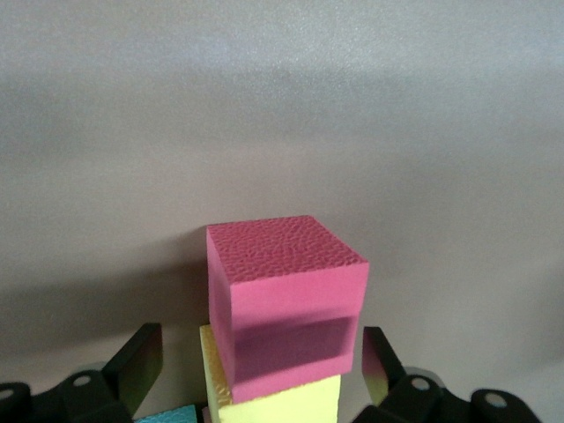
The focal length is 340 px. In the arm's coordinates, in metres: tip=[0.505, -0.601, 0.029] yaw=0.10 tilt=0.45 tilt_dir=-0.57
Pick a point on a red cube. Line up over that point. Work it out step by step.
Red cube: pixel (284, 304)
Spot straight below the gripper: (263, 344)
Gap right in the picture ≈ 0.003 m
Gap up in the picture ≈ 0.037 m
Picture right, in the arm's axes = (cos(yaw), sin(yaw)) = (cos(0.10), sin(0.10)) = (0.995, 0.100)
Picture up, in the arm's axes = (-sin(yaw), cos(yaw)) = (-0.100, 0.995)
Move = gap right × picture right + gap up × picture up = 0.003 × (0.995, 0.100) + 0.037 × (-0.100, 0.995) = (-0.001, 0.037) m
Target = tip + move = (0.505, -0.601) + (-0.001, 0.037) = (0.504, -0.564) m
Distance to move = √((-0.001)² + 0.037²) = 0.037 m
Lined up already (within 0.02 m)? 0.037 ≥ 0.02, so no
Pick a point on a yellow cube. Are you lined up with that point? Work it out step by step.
Yellow cube: pixel (273, 401)
Spot straight below the gripper: (263, 344)
Gap right in the picture ≈ -0.001 m
Gap up in the picture ≈ -0.021 m
Picture right, in the arm's axes = (cos(yaw), sin(yaw)) = (cos(0.10), sin(0.10)) = (0.995, 0.100)
Picture up, in the arm's axes = (-sin(yaw), cos(yaw)) = (-0.100, 0.995)
Move = gap right × picture right + gap up × picture up = -0.001 × (0.995, 0.100) + (-0.021) × (-0.100, 0.995) = (0.001, -0.021) m
Target = tip + move = (0.505, -0.601) + (0.001, -0.021) = (0.506, -0.622) m
Distance to move = √(0.001² + (-0.021)²) = 0.021 m
Lined up (within 0.02 m)? 0.021 ≥ 0.02, so no
